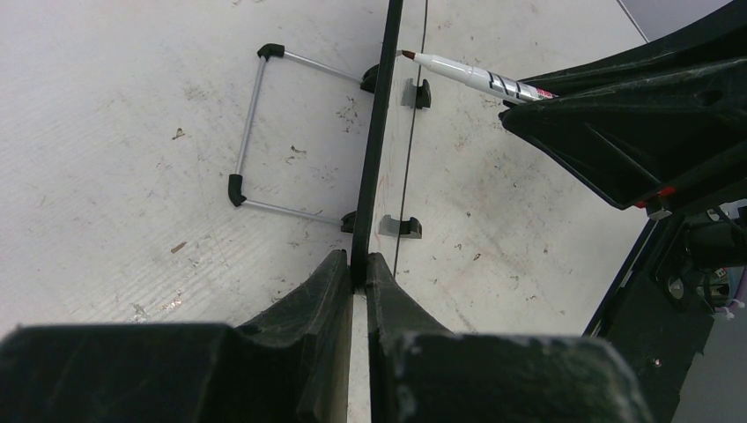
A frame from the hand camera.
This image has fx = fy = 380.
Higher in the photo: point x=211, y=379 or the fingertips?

In the photo, the fingertips appear higher than point x=211, y=379.

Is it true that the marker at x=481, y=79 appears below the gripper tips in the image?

No.

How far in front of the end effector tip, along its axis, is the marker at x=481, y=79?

9.0 cm.

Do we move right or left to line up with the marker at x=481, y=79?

Hmm, right.

